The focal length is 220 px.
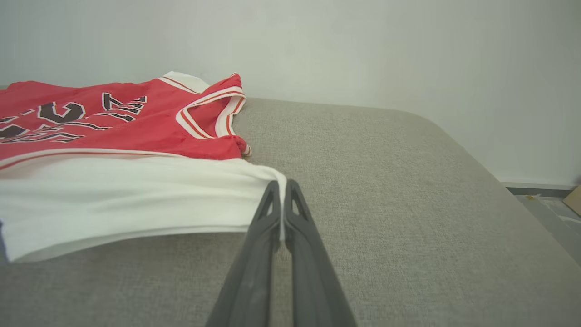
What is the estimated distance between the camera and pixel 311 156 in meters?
0.257

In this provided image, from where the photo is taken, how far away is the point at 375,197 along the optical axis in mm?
219

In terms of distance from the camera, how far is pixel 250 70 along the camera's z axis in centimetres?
52.7

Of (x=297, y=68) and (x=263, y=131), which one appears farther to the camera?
(x=297, y=68)

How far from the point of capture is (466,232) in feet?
0.652

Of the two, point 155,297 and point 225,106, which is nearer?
point 155,297

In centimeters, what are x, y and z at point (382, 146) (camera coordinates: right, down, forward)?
(12.1, -4.5, 29.6)

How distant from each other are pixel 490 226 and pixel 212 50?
22.93 inches

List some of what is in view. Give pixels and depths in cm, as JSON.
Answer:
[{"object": "white sleeve", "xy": [113, 204], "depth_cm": 11.6}]

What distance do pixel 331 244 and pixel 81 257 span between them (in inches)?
7.03

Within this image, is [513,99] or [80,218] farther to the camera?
[513,99]

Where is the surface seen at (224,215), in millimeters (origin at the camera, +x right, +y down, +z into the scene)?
(-34, 18, 114)

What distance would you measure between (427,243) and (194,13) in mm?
582

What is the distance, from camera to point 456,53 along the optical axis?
1.678 feet

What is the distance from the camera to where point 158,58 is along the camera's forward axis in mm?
507

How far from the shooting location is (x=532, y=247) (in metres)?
0.193

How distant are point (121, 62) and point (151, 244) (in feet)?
1.832

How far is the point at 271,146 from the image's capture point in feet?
0.867
